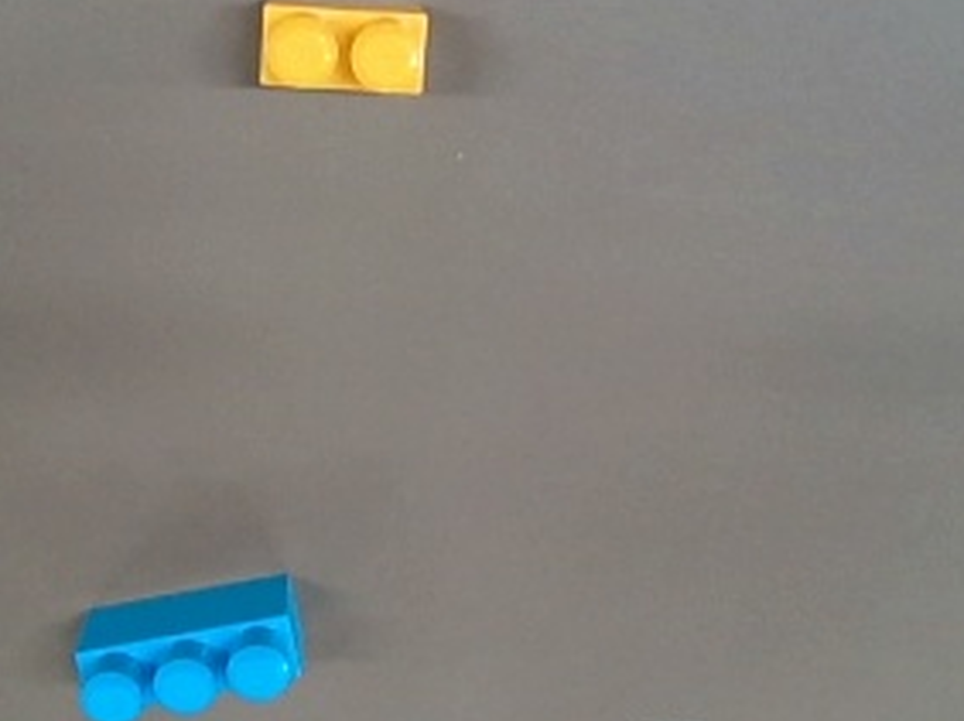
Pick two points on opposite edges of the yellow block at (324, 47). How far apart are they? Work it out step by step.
Actual size ≈ 6.2 cm
Endpoints: (260, 44), (424, 52)
Size in pixels = √((424 - 260)² + (52 - 44)²) = 164 px
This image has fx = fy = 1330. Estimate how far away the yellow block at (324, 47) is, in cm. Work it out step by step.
Depth = focal length · actual size / size in pixels = 1330 · 6.2 / 164 = 50.3 cm
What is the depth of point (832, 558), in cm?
60.2
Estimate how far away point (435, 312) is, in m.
0.567
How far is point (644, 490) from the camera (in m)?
0.591
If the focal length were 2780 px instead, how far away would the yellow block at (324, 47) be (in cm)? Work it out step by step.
Depth = focal length · actual size / size in pixels = 2780 · 6.2 / 164 = 105.1 cm
